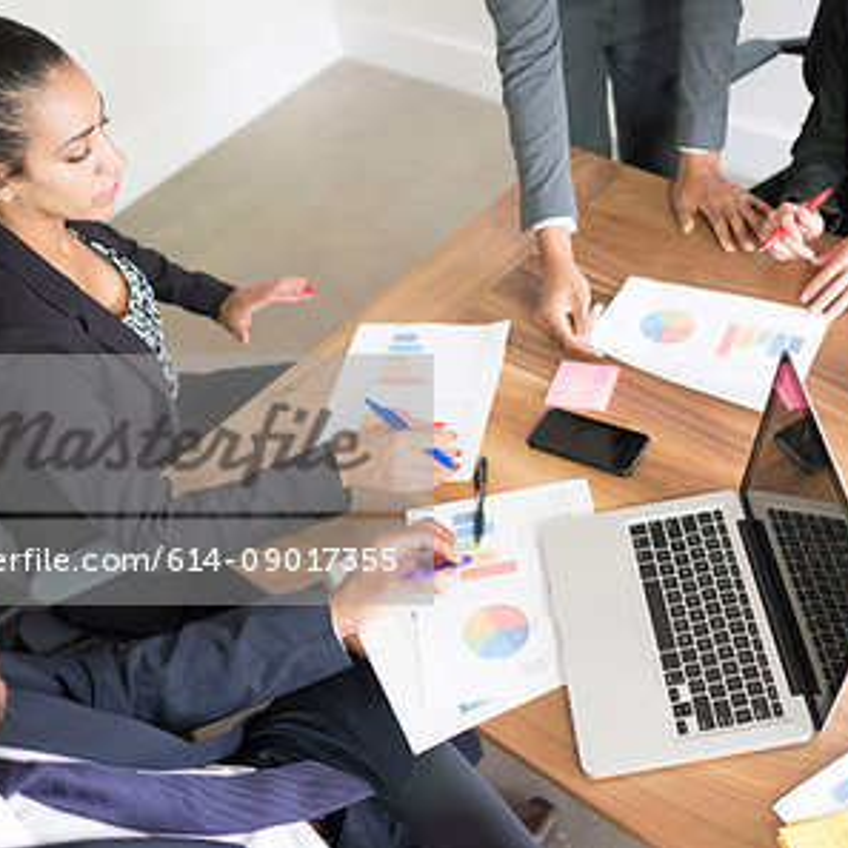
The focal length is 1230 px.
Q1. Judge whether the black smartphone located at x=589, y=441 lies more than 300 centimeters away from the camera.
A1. no

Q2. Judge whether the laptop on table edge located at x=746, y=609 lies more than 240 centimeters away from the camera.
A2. no

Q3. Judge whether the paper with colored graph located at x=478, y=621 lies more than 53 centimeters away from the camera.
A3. yes

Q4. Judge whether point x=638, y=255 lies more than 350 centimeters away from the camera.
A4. no

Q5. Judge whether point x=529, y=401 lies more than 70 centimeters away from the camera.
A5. yes

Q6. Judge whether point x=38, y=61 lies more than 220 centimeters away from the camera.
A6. no

